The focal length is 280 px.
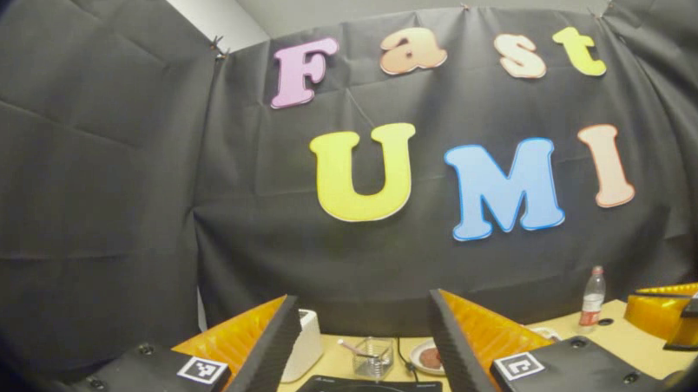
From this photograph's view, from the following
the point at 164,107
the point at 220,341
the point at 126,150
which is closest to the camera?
the point at 220,341

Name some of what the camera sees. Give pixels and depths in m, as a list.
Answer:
- small plate (428,356): 0.616 m

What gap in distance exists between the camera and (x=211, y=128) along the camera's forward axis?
1.084 metres

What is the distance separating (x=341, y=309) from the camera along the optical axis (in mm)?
862

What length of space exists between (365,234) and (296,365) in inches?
19.41

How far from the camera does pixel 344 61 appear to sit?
0.995m

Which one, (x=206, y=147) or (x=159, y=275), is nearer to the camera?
(x=159, y=275)

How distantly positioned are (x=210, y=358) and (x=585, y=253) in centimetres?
100.6

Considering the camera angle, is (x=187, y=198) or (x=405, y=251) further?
(x=187, y=198)

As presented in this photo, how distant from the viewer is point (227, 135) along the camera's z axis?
3.503ft

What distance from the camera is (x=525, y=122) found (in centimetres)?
76.6

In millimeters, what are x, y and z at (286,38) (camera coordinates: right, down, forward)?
(-318, -864, 1128)

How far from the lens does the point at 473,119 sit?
81.7 cm

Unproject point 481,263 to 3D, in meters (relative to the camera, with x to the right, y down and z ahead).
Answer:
(0.400, 0.240, 0.758)

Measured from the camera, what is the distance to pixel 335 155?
912 mm

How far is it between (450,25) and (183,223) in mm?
1404

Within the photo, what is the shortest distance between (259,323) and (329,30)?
1331 mm

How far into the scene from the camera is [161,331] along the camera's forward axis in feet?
2.235
